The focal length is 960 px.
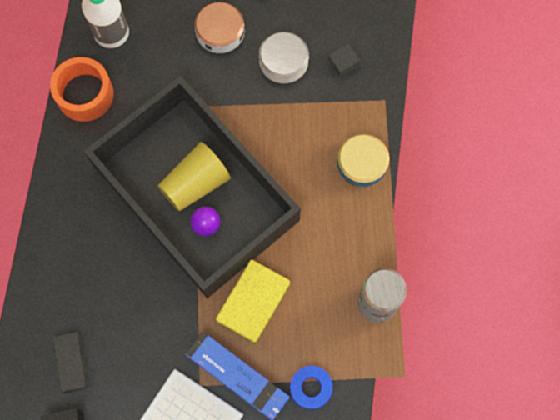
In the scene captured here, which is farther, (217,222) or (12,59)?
(12,59)

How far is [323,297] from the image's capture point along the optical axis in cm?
155.7

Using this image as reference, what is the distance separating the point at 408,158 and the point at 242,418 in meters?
1.092

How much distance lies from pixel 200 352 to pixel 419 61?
1.267 m

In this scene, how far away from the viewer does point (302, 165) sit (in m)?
1.617

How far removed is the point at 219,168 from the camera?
1542mm

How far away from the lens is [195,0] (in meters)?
1.702

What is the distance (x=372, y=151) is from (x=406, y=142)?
866 millimetres

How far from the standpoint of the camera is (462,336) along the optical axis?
7.548 ft

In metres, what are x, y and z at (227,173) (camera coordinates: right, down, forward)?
(-0.085, -0.059, 1.552)

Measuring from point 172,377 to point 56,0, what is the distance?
1378 millimetres

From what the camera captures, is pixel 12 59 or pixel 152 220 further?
pixel 12 59

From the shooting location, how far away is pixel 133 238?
158.7 centimetres

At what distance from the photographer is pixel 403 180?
2.406 metres

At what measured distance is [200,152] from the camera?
1545mm

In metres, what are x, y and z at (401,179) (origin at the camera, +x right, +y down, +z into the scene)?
(0.306, -0.077, 2.407)
